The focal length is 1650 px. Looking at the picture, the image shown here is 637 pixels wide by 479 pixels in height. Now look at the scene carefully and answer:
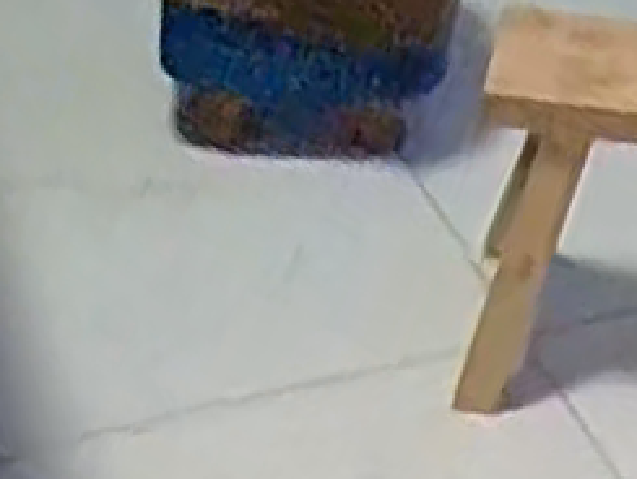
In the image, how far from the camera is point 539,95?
1.11 metres

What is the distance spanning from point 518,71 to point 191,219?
1.125 ft

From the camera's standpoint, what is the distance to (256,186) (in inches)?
53.69

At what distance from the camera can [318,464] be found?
118.9cm

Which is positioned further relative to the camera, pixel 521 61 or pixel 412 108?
pixel 412 108

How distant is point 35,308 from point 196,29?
27.5 cm

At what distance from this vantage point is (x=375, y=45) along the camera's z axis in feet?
4.42

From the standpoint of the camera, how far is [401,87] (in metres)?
1.36

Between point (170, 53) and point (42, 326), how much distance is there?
0.27m

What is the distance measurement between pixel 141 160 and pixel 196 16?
0.13 m

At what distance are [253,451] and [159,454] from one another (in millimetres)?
67

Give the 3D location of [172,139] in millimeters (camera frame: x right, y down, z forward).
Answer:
(-122, -84, 1391)

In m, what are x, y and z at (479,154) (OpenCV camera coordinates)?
(0.136, -0.071, 1.391)

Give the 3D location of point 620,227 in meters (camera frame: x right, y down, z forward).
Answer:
(0.211, -0.008, 1.151)

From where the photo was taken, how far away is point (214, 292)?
1.30 metres

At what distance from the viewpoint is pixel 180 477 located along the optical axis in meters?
1.17

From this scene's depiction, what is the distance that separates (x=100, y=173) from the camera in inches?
53.16

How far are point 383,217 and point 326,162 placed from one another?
2.85 inches

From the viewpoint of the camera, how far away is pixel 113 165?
1358mm
